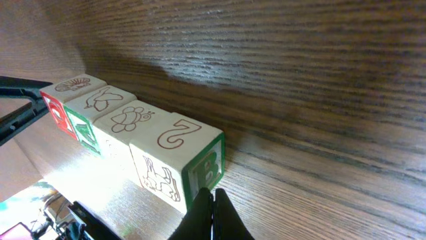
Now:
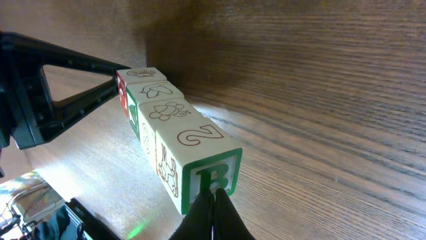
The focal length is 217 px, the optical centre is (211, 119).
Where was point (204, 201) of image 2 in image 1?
on the gripper
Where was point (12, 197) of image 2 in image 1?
[44, 202]
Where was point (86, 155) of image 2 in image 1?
[67, 161]
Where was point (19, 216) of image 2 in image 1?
[51, 219]
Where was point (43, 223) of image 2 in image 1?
[72, 224]
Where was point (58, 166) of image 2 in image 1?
[55, 173]
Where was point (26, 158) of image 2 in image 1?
[35, 168]
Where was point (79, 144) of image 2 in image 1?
[59, 151]
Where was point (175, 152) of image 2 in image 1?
moved
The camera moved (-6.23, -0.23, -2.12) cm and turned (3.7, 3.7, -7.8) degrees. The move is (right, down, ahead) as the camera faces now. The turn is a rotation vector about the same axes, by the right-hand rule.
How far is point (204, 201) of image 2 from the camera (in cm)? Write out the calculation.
Same point in image 1: it moves with the camera, so can't triangulate
Depth by eye: about 7.7 cm
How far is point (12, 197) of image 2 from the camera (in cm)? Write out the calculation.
Same point in image 1: (44, 202)
Lens distortion: small
Corrected for the turn = (44, 202) rotated by (-3.7, -3.7, 7.8) degrees = (4, 197)
Parallax in x = 4 - 12 = -8 px, too small to triangulate
Depth by eye: about 192.2 cm
